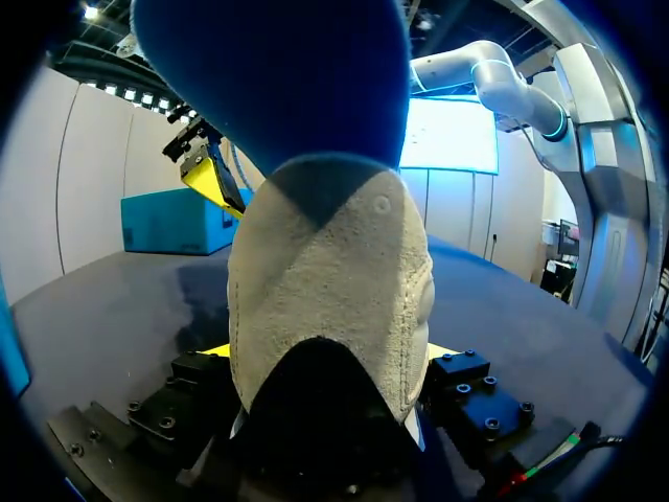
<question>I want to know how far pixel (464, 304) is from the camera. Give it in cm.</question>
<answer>23.7 cm.</answer>
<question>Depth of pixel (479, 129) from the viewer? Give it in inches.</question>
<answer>46.2 in.</answer>
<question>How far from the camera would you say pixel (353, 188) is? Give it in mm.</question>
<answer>71 mm.</answer>
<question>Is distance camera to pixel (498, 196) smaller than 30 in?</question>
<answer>No.</answer>
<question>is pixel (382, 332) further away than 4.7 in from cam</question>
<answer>No.</answer>
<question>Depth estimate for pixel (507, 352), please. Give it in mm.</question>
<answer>137 mm.</answer>
